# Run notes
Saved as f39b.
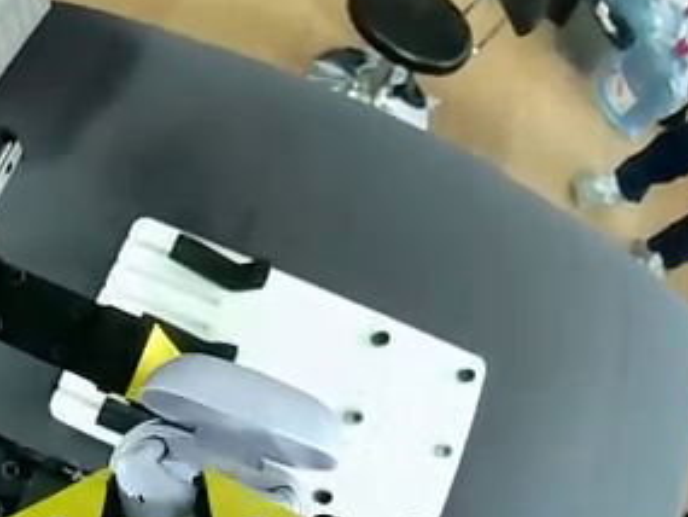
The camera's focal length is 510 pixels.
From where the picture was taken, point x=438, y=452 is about 368 millimetres away.
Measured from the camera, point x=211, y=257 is 338 millimetres away.
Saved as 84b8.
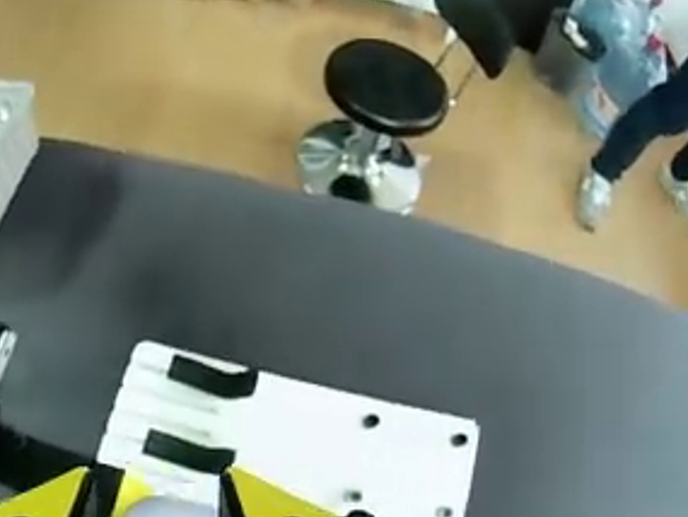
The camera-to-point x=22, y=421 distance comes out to 337 millimetres.
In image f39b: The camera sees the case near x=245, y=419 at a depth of 109 millimetres.
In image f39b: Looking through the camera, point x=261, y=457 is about 117 millimetres away.
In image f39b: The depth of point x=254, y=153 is 406 millimetres.
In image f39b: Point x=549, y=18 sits 1902 millimetres from the camera.
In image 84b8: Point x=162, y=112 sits 1479 millimetres from the camera.
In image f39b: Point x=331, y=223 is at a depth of 407 millimetres.
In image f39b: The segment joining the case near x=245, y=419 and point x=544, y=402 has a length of 387 millimetres.
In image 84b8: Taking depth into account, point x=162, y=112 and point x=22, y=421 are 1321 millimetres apart.
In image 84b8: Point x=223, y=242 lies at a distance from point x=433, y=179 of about 1193 millimetres.
